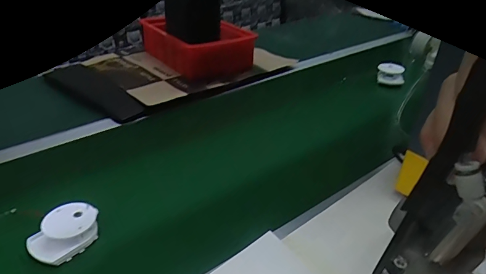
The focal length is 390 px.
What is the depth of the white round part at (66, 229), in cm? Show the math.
Edge pixels: (36, 259), (93, 206)
Physical size ≈ 10.3 cm
Apparent size = sqrt((93 - 36)^2 + (259 - 206)^2) = 78 px
Distance from the camera = focal length * physical size / apparent size = 390 * 10.3 / 78 = 51.5 cm
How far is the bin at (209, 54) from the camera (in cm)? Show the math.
Edge pixels: (144, 45), (253, 54)
Physical size ≈ 30.3 cm
Apparent size = sqrt((253 - 144)^2 + (54 - 45)^2) = 109 px
Distance from the camera = focal length * physical size / apparent size = 390 * 30.3 / 109 = 108.4 cm
